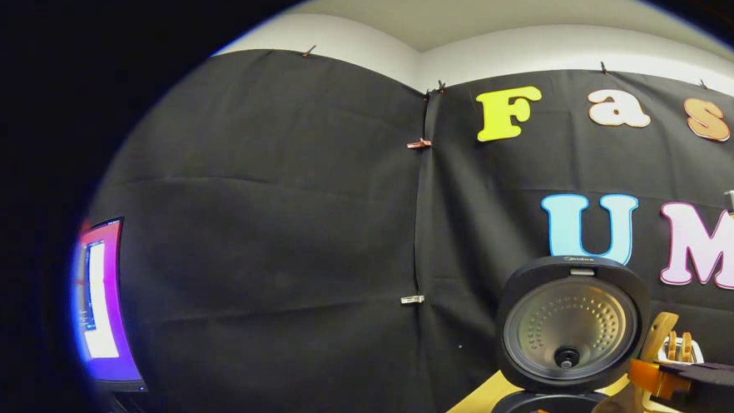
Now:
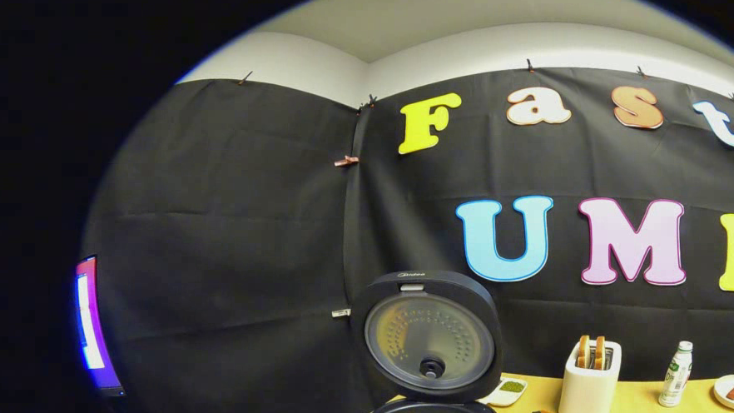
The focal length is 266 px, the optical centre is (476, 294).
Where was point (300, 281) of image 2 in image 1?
[371, 265]
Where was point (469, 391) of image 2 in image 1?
[593, 382]
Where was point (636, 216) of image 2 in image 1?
[711, 223]
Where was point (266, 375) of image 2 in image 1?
[325, 364]
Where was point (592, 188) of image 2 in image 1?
[672, 192]
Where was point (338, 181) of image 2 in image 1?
[411, 164]
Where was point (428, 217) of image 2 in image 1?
[510, 207]
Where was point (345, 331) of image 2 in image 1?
[413, 320]
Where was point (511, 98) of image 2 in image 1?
[591, 98]
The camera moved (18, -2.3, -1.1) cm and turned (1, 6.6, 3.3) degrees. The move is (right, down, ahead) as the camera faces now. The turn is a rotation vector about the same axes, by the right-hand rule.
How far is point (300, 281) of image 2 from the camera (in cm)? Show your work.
Match in image 1: (371, 265)
Lens distortion: too large to triangulate
Estimated depth ≈ 82.2 cm
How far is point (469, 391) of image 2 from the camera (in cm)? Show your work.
Match in image 1: (593, 382)
Lens distortion: too large to triangulate
Estimated depth ≈ 42.6 cm
